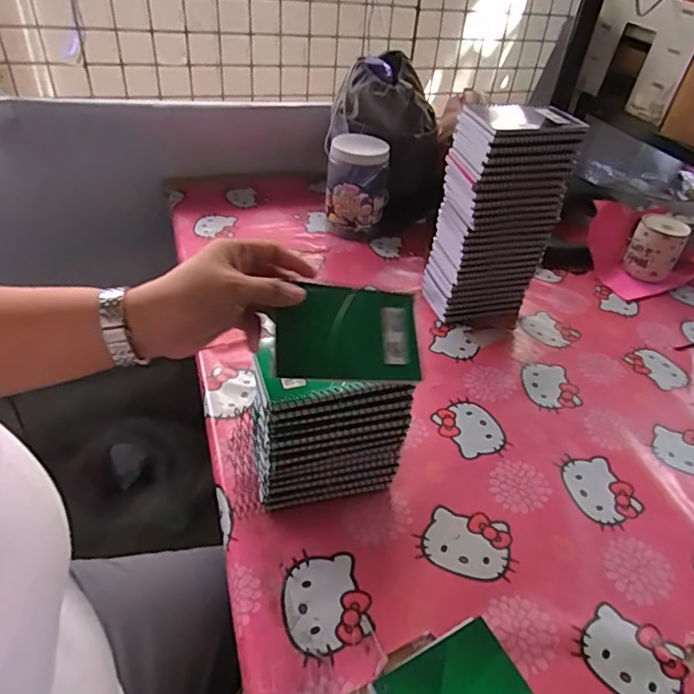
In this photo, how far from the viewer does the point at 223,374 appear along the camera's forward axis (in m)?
0.660

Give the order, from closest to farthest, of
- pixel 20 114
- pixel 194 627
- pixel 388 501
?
pixel 194 627 < pixel 388 501 < pixel 20 114

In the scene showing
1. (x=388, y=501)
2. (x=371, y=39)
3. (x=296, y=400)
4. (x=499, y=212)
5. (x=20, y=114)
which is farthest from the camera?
(x=371, y=39)

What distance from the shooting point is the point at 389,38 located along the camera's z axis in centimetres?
99.5

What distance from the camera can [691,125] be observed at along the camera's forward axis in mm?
958

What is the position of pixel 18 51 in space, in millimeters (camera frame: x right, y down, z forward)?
(-520, -469, 844)

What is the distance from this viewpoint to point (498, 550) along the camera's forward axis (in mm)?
515

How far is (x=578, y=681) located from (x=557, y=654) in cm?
2.3

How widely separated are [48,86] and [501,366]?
0.853 metres

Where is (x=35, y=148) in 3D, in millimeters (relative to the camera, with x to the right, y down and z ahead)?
(-524, -337, 906)

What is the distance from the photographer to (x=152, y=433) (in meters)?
1.236

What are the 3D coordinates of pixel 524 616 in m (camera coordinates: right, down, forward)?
(0.156, 0.235, 0.470)

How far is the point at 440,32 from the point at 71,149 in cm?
74.0

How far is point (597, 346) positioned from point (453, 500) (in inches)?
14.20

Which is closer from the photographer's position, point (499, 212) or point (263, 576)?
point (263, 576)

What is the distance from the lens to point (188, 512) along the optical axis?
3.970 ft

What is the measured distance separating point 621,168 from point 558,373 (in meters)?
1.048

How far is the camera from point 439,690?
0.309 m

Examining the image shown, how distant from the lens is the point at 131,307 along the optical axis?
1.225 ft

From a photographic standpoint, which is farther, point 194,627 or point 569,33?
point 569,33

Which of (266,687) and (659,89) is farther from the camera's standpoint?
(659,89)

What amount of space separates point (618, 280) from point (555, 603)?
0.609 metres

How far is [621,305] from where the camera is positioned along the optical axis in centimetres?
84.2
